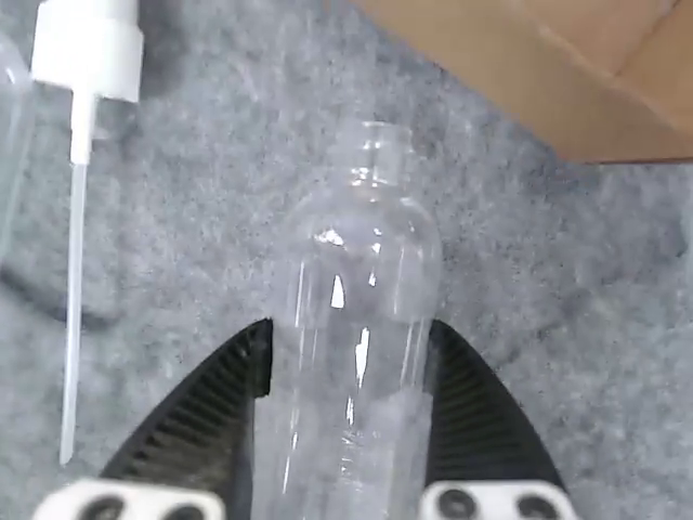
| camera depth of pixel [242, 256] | 5 in. |
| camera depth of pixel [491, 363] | 6 in. |
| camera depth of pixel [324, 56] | 5 in. |
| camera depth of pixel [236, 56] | 5 in. |
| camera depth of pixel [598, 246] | 6 in. |
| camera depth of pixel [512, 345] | 6 in. |
